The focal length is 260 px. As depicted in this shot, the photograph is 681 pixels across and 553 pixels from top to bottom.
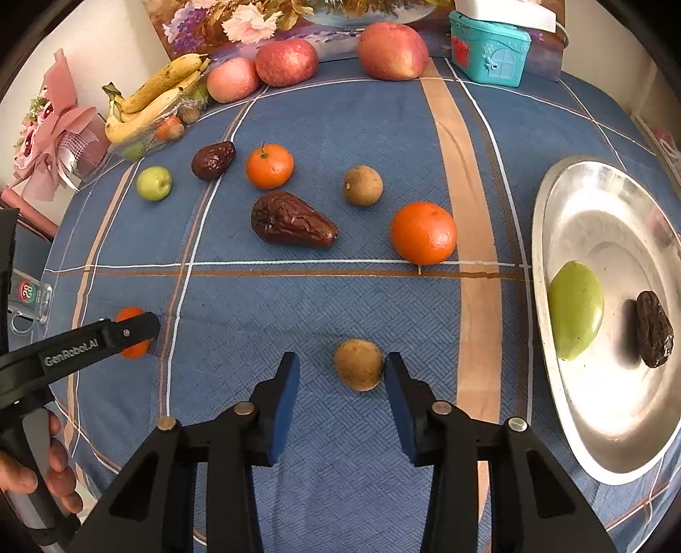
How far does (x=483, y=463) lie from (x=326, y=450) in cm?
8.8

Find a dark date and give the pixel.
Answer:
(653, 329)

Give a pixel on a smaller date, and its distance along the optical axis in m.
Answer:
(213, 160), 0.191 m

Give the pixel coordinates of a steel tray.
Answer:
[596, 443]

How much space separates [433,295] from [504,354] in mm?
53

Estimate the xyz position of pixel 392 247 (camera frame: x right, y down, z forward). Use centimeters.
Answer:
(3.2, -2.6, 15.2)

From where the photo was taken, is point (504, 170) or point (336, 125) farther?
point (336, 125)

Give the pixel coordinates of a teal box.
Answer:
(490, 53)

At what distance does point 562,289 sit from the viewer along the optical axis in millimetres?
99

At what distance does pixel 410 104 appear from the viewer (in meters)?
0.182

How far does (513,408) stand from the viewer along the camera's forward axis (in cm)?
10.9

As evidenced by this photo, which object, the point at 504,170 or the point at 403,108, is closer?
the point at 504,170

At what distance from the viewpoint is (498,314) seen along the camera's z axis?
0.126 meters

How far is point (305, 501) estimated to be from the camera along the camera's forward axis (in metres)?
0.115

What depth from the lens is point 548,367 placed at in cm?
8.5

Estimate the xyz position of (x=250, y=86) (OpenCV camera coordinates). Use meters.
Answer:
(-0.113, -0.263, 0.243)

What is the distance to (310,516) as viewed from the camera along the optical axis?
0.111 meters

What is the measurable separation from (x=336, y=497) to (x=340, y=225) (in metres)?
0.165

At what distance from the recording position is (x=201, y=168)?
0.627ft

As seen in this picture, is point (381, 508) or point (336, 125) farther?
point (336, 125)

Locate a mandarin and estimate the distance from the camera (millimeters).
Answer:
(269, 166), 166 millimeters

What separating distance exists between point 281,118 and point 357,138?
92mm

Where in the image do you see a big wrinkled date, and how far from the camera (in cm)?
(292, 221), 14.4 cm
